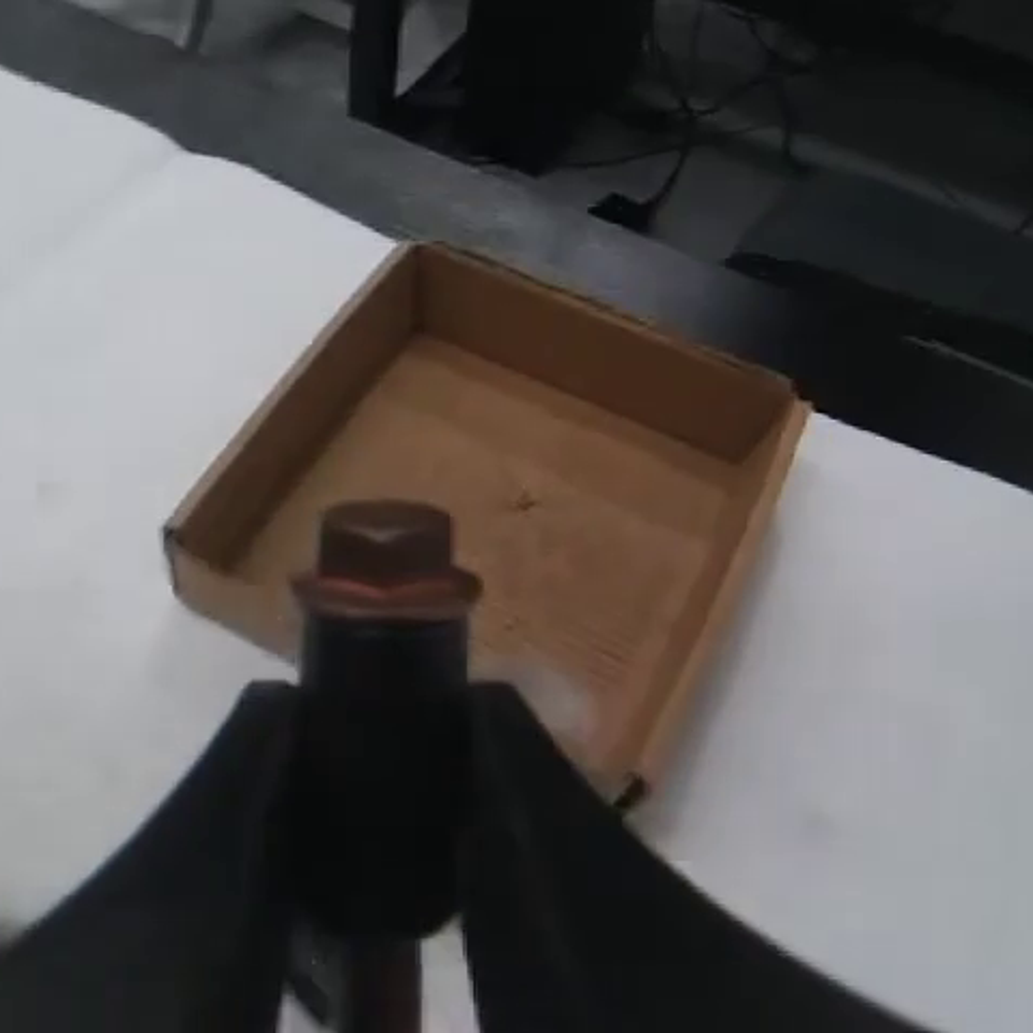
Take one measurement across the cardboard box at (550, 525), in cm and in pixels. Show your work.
Actual span: about 16.3 cm
Endpoints: (263, 403), (737, 606)
Span in pixels = sqrt((737 - 263)^2 + (606 - 403)^2) = 516 px
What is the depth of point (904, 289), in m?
0.90
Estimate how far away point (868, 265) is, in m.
0.92
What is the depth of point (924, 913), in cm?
30.3
